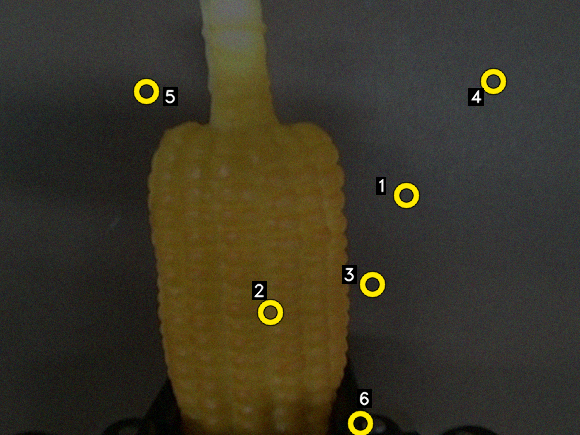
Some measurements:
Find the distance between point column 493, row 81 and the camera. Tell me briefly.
14.9 cm, roughly.
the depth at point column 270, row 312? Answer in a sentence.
It's roughly 11.6 cm from the lens.
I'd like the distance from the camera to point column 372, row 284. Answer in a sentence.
That's 16.1 cm.
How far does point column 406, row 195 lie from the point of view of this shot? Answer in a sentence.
Its depth is about 15.5 cm.
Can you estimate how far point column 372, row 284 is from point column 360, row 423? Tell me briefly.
Somewhere around 5.1 cm.
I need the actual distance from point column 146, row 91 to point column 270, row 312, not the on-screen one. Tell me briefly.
Somewhere around 7.7 cm.
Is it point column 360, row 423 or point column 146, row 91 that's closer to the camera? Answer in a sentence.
Point column 360, row 423 is in front.
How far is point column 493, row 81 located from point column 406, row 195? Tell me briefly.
Estimated: 4.2 cm.
